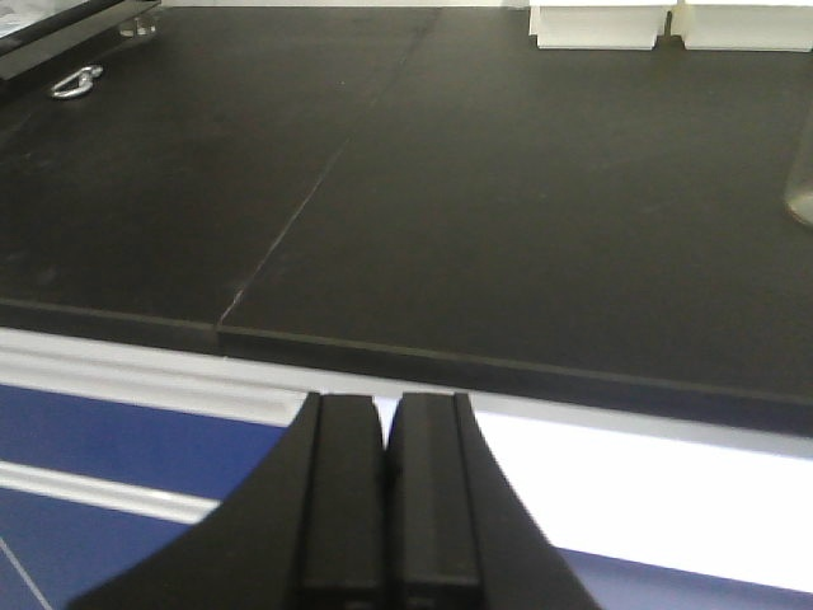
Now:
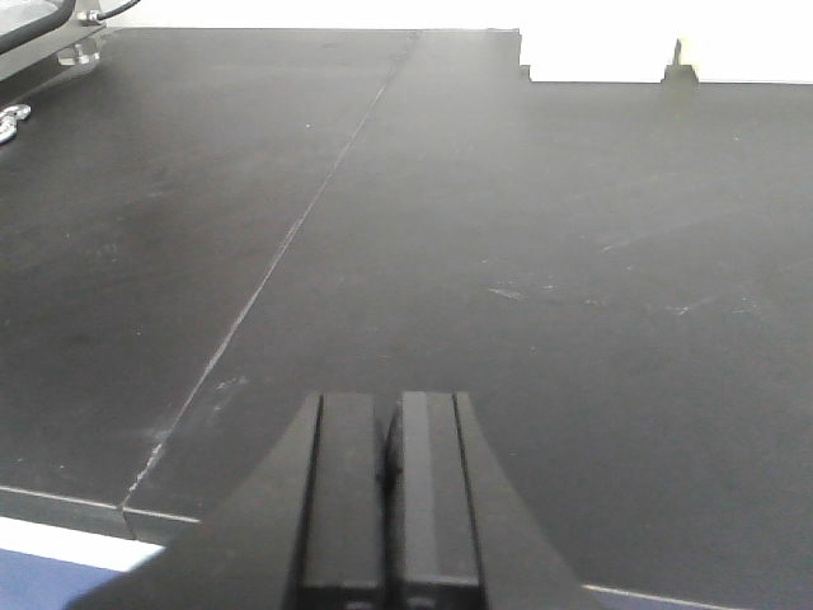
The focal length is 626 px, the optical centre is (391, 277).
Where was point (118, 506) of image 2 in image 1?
[214, 325]
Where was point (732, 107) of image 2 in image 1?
[713, 69]
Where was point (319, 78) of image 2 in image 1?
[350, 46]
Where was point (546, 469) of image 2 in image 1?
[532, 305]
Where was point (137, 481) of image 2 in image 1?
[227, 311]
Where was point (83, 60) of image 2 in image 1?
[141, 32]
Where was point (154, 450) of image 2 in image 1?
[237, 294]
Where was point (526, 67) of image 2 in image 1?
[534, 37]
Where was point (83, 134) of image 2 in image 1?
[147, 88]
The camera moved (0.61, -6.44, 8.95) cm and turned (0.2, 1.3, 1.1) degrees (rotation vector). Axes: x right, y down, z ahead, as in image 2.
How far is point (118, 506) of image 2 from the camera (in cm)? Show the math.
In image 1: (214, 325)
Lens distortion: small
With the camera's turn undone = (214, 325) rotated by (-0.2, -1.3, -1.1) degrees = (199, 331)
Shift in y = 331 - 506 = -175 px
Pixels from centre = 331 - 277 = 54 px
Depth = (focal length * move down - pixels from centre * move ahead) / shift = (626 * (-6.44) - 54 * 8.95) / (-175) = (-4031.44 - 483.3) / (-175) = -4514.74 / (-175) = 25.8 cm
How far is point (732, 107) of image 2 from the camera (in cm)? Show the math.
In image 1: (713, 69)
Lens distortion: small
With the camera's turn undone = (713, 69) rotated by (-0.2, -1.3, -1.1) degrees = (691, 68)
Shift in x = 691 - 732 = -41 px
Pixels from centre = 691 - 391 = 300 px
Depth = (focal length * move right - pixels from centre * move ahead) / shift = (626 * 0.61 - 300 * 8.95) / (-41) = (381.86 - 2685) / (-41) = -2303.14 / (-41) = 56.2 cm
